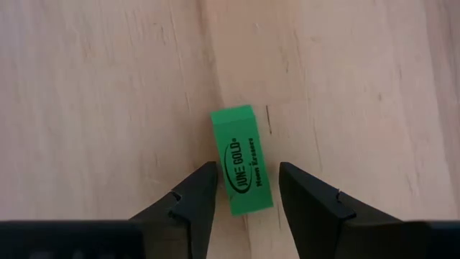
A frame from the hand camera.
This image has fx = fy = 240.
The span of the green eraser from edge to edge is 1.8 cm.
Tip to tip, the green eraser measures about 4.6 cm.
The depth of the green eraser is 10.0 cm.
